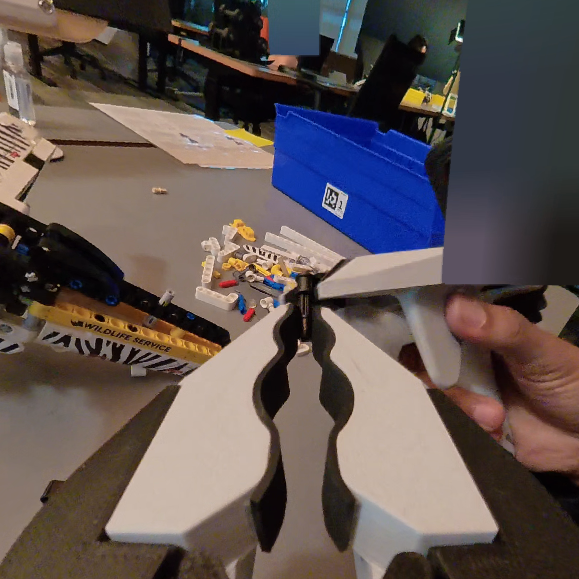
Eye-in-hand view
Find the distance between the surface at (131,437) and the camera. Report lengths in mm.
Seen from the camera, the surface at (131,437) lies at a depth of 79 mm.
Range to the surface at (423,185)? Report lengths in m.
In camera coordinates, the surface at (423,185) has a depth of 0.415 m.
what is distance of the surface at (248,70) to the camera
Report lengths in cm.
Looking through the camera, the surface at (248,70) is about 225.1 cm away.
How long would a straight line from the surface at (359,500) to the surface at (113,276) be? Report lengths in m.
The 3D distance between the surface at (359,500) and the surface at (113,276) comes to 0.182 m.
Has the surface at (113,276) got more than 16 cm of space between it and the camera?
Yes
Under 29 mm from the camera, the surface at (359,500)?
No
